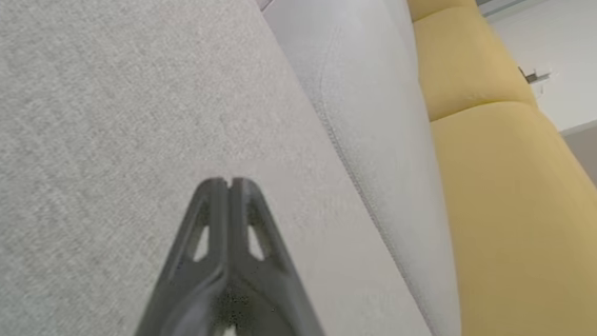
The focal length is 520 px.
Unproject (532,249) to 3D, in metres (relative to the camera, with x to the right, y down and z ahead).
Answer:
(0.456, 0.159, 1.080)

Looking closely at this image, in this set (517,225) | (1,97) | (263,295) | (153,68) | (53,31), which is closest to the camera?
(263,295)

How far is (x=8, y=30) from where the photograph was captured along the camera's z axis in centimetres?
16.5

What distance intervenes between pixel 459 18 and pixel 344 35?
70.64 inches

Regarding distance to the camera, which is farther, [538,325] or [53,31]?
[538,325]

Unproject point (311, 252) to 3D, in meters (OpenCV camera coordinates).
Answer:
(0.007, 0.053, 0.328)

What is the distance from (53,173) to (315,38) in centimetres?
70.4

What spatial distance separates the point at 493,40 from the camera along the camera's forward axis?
215.9 centimetres

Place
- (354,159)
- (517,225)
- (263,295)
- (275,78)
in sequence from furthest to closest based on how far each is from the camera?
1. (517,225)
2. (354,159)
3. (275,78)
4. (263,295)

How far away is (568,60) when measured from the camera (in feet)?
7.769

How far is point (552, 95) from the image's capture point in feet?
7.171

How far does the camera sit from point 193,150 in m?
0.239

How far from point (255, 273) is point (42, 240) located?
10.5 cm

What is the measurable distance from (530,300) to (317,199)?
29.39 inches

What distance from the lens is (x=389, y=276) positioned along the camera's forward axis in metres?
0.491

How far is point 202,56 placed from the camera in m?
0.287

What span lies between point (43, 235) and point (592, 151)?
1.931 metres

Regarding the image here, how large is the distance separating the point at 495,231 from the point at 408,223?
0.484 m

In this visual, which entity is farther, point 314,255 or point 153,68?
point 314,255

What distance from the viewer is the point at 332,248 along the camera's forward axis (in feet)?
1.219

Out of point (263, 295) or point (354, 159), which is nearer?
point (263, 295)

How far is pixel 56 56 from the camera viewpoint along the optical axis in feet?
0.594

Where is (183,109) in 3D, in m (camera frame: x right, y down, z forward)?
(-0.056, -0.029, 0.246)
